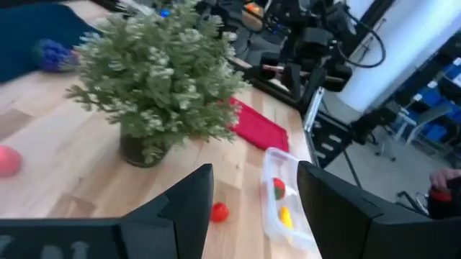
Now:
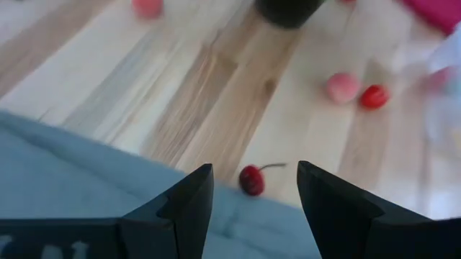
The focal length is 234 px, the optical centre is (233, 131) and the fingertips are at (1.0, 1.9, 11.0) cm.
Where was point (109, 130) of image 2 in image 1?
out of view
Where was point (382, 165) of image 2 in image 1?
out of view
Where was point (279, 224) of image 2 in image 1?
out of view
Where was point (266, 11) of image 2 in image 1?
[126, 158]
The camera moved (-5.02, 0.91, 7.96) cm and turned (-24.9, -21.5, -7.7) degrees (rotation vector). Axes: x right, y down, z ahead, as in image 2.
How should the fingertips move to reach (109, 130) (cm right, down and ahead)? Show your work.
In image 1: out of view, so can't triangulate
Depth: about 17.5 cm
Right of the camera = (x - centre x) * depth / focal length = (109 - 233) * 17.5 / 234 = -9.3 cm
Down from the camera = (y - centre y) * depth / focal length = (130 - 131) * 17.5 / 234 = -0.1 cm
Offset = (right, down, depth) - fingertips = (-9.3, -0.1, 17.5) - (1.0, 1.9, 11.0) = (-10.3, -2.0, 6.5) cm
Is that point where the fingertips would close? no
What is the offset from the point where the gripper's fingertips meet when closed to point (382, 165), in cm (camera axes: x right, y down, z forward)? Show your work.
In image 1: out of view, so can't triangulate
Depth: about 23.4 cm
Right of the camera: about 15.1 cm
Down from the camera: about 3.4 cm
Offset = (right, down, depth) - fingertips = (15.1, 3.4, 23.4) - (1.0, 1.9, 11.0) = (14.1, 1.5, 12.4) cm
Is that point where the fingertips would close? no
